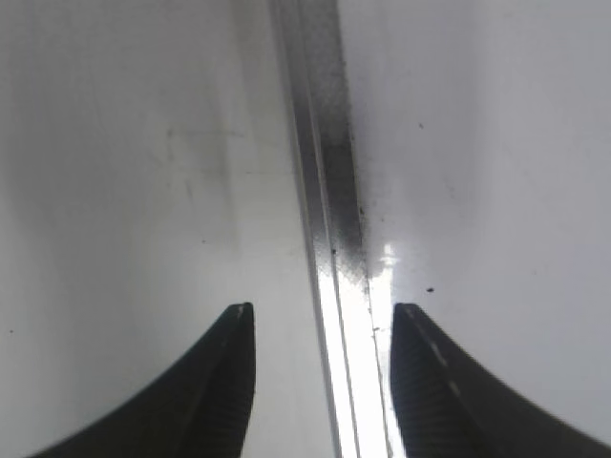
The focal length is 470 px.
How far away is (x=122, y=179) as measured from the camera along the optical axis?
14.7cm

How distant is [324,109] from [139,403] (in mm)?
96

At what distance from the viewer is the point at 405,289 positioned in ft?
0.516

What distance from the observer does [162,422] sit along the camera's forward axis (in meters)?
0.071

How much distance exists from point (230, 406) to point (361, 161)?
0.267ft

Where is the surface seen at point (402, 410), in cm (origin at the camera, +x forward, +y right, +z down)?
(10.7, 2.2, 4.5)

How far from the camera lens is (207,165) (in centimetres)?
14.7

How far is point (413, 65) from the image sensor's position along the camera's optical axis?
13.9 centimetres

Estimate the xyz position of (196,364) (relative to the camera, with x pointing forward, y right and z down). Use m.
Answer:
(0.089, -0.021, 0.028)

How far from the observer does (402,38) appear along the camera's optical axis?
0.137 m

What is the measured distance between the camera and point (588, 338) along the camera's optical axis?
164 mm

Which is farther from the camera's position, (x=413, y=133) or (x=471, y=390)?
(x=413, y=133)

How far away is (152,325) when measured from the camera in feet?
0.524

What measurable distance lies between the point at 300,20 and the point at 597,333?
14.3 cm

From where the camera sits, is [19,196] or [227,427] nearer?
[227,427]

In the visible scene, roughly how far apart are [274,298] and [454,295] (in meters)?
0.061

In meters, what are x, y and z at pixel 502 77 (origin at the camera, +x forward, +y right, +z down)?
(0.141, 0.059, -0.040)

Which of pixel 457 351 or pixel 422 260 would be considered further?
pixel 422 260

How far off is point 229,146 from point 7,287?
0.286 feet

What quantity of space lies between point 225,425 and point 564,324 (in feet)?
0.413

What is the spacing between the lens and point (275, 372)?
0.544ft
